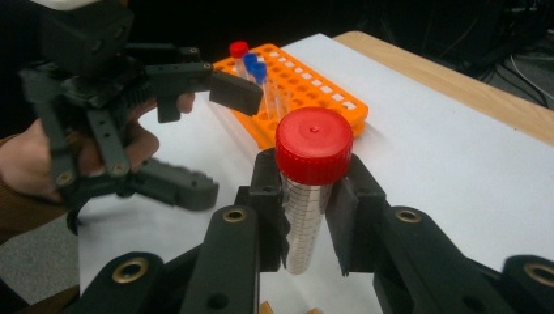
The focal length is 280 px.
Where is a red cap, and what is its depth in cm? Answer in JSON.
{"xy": [314, 138], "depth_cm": 7.9}
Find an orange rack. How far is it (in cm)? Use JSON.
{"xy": [310, 90], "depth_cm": 36.7}
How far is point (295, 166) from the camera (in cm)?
7.8
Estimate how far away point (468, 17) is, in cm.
125.3
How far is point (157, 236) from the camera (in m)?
0.298
